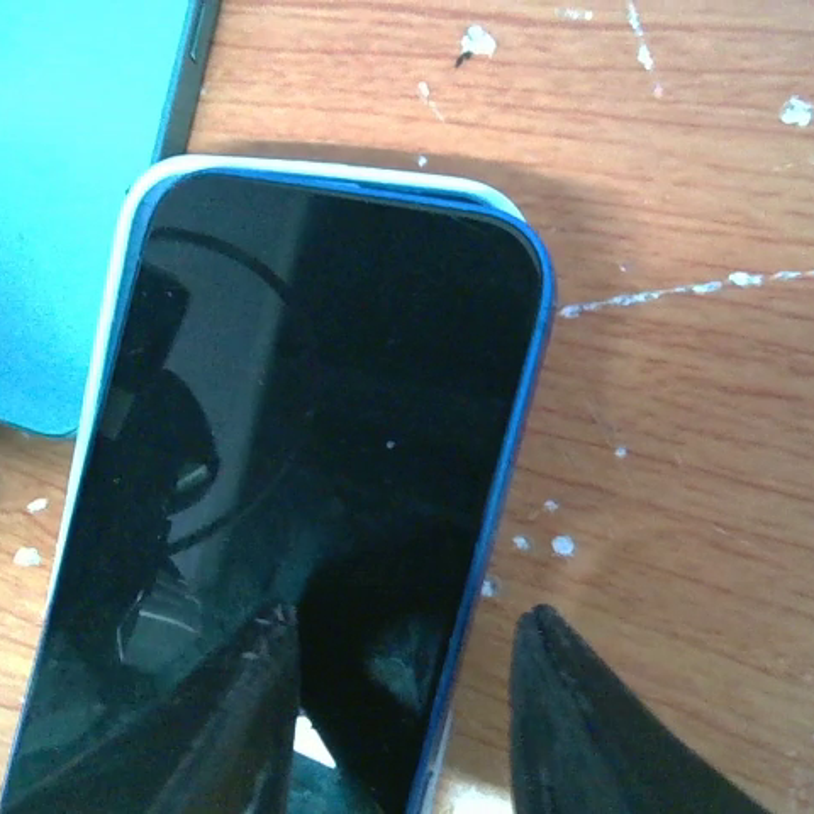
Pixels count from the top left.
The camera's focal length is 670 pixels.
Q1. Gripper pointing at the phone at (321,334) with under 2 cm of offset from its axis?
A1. No.

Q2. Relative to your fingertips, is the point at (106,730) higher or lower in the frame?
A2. Lower.

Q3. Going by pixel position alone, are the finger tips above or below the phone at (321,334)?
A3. Below.

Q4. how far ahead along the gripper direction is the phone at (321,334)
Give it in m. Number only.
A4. 0.024

